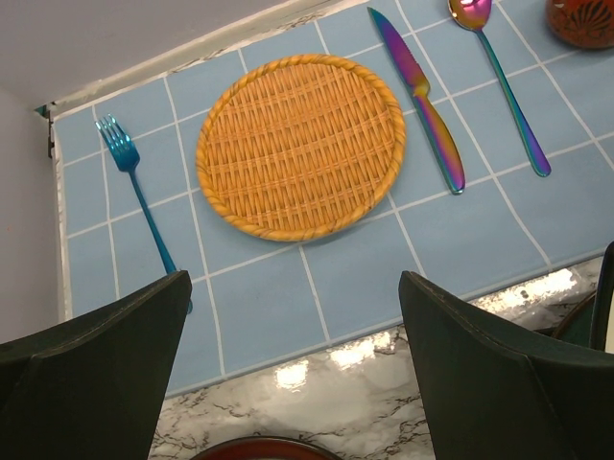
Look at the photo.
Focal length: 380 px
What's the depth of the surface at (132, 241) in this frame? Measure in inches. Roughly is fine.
13 inches.
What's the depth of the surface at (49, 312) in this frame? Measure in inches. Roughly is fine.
14 inches.
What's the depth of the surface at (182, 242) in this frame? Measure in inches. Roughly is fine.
13 inches.
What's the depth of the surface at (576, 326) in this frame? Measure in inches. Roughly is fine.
8 inches.
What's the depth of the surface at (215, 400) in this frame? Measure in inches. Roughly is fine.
11 inches.
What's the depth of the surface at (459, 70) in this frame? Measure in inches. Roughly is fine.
13 inches.
